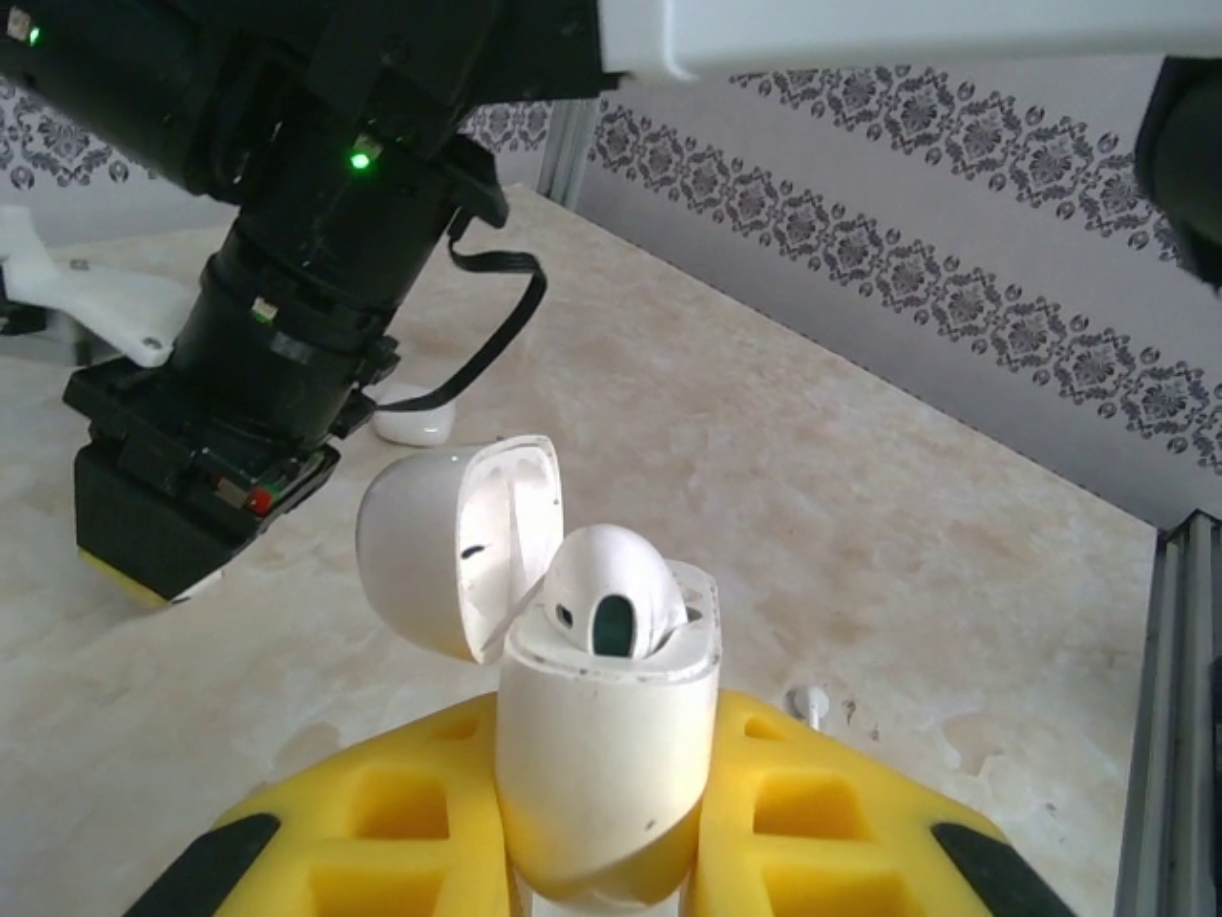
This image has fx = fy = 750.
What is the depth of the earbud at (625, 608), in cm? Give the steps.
True span: about 1.3 cm
Endpoints: (562, 545), (659, 643)
Apparent span = sqrt((659 - 562)^2 + (643 - 545)^2) = 138 px
Distance = focal length * true span / apparent span = 750 * 1.3 / 138 = 7.1 cm
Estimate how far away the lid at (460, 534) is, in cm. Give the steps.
True span: about 2.3 cm
Endpoints: (460, 447), (460, 658)
Apparent span = 658 - 447 = 211 px
Distance = focal length * true span / apparent span = 750 * 2.3 / 211 = 8.2 cm
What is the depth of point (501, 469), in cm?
8.6
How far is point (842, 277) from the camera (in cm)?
75.3
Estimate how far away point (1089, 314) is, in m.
0.638
